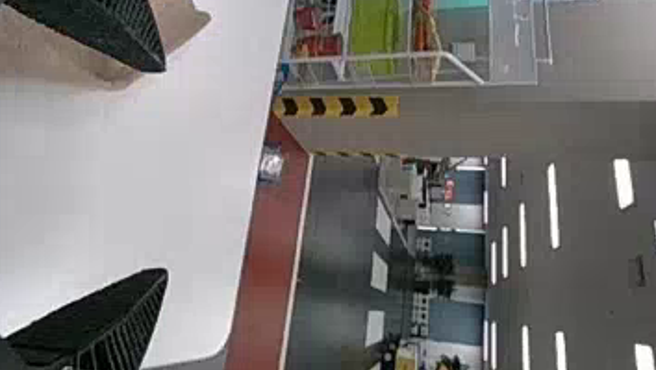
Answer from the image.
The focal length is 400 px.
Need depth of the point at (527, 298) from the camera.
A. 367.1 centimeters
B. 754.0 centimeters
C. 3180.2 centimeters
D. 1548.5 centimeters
B. 754.0 centimeters
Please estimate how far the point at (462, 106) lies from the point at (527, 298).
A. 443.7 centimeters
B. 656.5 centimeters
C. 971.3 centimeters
B. 656.5 centimeters
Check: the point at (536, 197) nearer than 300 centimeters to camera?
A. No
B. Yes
A. No
